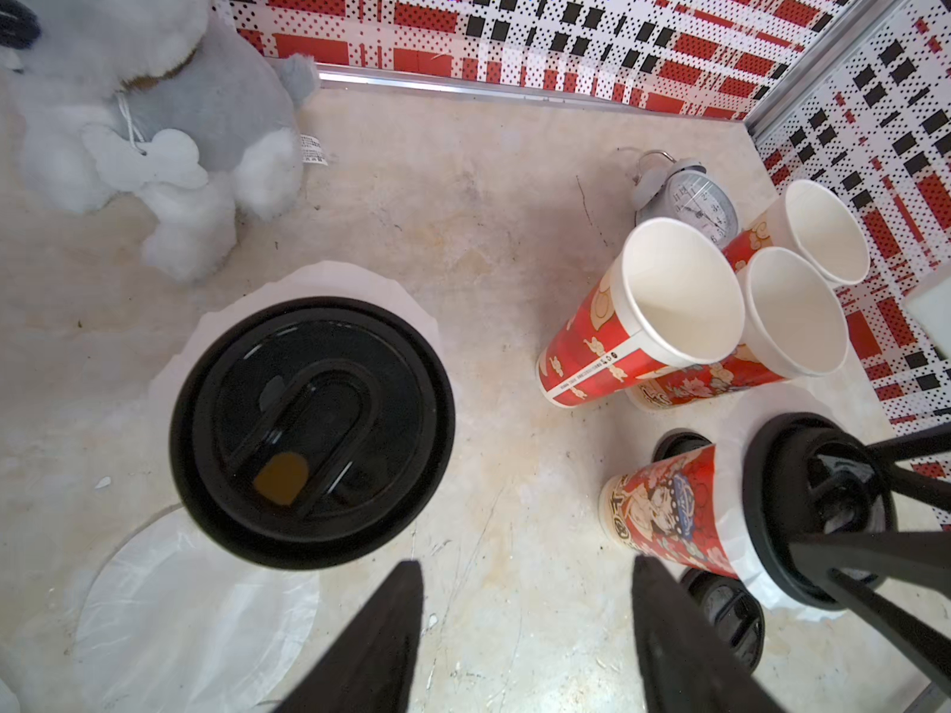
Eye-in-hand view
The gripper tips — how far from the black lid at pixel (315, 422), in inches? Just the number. 3.3
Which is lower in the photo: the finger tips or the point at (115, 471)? the finger tips
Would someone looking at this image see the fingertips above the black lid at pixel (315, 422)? no
